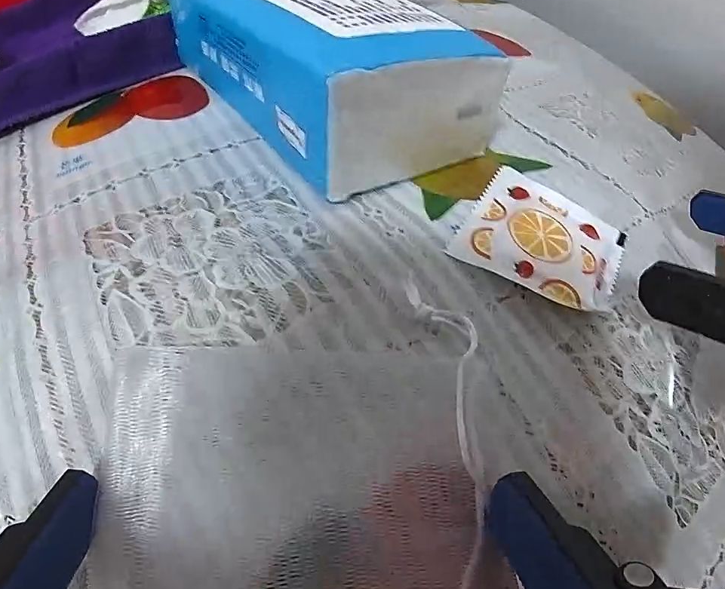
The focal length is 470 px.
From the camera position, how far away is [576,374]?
0.441 feet

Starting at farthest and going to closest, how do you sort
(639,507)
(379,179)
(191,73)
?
(191,73), (379,179), (639,507)

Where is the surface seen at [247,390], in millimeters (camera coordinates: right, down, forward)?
(-31, 26, 119)

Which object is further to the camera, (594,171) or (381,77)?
(594,171)

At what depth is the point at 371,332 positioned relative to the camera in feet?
0.45

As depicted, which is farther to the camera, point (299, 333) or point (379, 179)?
point (379, 179)

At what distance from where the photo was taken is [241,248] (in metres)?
0.15

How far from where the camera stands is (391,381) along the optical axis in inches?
4.99

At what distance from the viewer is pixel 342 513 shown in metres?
0.10

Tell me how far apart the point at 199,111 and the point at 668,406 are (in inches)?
9.26

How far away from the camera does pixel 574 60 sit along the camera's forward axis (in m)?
0.33

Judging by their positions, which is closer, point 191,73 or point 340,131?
point 340,131

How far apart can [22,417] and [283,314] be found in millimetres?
85

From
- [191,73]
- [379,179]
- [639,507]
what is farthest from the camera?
[191,73]

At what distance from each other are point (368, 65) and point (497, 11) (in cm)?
35.7

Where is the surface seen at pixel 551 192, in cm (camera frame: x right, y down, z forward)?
(8.5, -4.6, 19.2)

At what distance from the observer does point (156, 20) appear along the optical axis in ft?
0.68

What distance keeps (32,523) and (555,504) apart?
0.13m

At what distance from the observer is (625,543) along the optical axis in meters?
0.10

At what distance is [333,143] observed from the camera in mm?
144

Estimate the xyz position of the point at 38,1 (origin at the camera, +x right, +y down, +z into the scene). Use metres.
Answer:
(-0.267, -0.273, 0.272)

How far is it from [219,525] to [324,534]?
0.03 m

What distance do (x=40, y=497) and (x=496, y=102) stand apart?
0.21 meters
